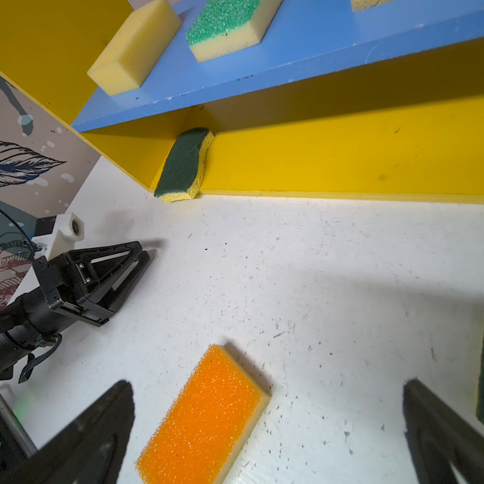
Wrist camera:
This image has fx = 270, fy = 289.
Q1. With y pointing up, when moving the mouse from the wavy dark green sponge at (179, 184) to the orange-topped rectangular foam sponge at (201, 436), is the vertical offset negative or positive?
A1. negative

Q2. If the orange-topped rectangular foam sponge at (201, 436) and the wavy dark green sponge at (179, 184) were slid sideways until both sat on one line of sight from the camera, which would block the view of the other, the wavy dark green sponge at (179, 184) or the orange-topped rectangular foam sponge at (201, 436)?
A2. the orange-topped rectangular foam sponge

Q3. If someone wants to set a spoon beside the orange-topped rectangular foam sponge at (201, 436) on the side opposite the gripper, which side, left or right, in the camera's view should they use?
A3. left

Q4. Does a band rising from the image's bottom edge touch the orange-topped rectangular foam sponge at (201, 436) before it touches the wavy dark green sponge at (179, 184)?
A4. yes

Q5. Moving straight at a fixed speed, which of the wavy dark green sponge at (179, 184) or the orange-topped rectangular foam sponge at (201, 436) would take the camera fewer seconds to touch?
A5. the orange-topped rectangular foam sponge

